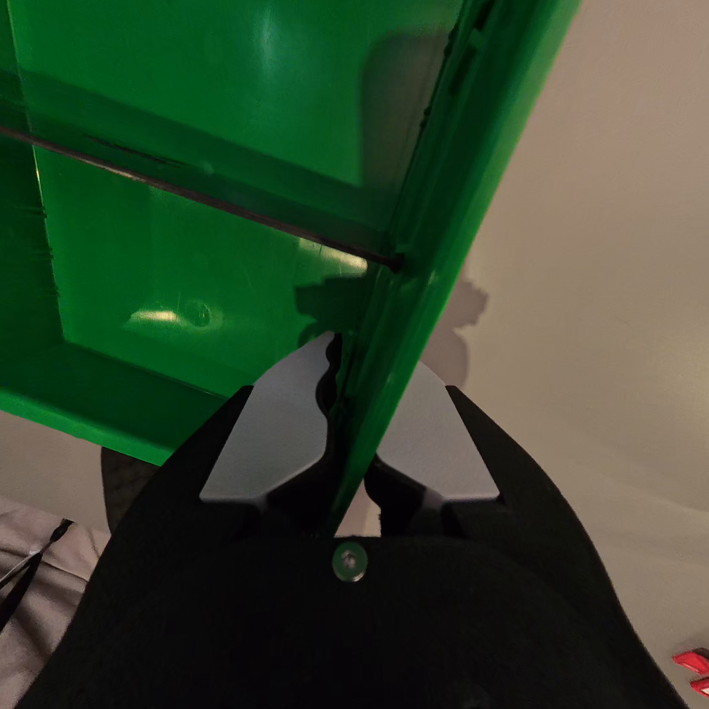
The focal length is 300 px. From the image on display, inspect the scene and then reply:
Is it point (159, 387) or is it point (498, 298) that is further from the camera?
point (159, 387)

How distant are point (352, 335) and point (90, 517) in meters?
0.342

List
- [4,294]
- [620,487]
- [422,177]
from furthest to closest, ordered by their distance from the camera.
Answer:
[620,487]
[4,294]
[422,177]

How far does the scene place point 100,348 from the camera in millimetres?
198

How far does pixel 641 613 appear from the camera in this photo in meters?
0.229

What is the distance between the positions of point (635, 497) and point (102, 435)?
317mm

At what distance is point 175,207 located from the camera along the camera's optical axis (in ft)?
0.495

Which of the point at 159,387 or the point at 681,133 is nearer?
the point at 681,133

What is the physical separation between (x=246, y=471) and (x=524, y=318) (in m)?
0.144

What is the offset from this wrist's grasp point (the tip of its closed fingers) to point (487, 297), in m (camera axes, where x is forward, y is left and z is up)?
(0.004, -0.068, 0.022)

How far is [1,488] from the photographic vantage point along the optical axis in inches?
11.81

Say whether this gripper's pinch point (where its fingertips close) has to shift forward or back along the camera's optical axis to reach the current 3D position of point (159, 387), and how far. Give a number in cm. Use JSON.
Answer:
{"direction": "forward", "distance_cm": 4.7}

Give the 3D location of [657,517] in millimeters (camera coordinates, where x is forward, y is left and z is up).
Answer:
(189, -193, -103)

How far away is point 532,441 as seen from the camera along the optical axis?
180mm

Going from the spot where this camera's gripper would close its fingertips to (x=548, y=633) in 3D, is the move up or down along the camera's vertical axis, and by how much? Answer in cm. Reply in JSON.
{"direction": "down", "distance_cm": 4.7}

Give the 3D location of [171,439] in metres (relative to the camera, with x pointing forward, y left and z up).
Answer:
(0.166, 0.102, -0.047)

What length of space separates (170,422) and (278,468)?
0.138 m

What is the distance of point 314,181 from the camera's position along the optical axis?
5.33 inches

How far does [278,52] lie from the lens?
0.119 meters

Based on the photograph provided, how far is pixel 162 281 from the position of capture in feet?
0.557

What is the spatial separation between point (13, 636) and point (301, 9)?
2.166 feet

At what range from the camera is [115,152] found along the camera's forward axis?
0.141 meters

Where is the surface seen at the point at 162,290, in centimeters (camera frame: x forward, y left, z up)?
(17.2, 11.1, 3.7)

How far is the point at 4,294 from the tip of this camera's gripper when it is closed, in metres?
0.187

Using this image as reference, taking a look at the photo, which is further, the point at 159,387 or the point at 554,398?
the point at 159,387

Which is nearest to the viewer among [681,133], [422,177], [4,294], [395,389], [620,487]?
[395,389]

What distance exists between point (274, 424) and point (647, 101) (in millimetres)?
175
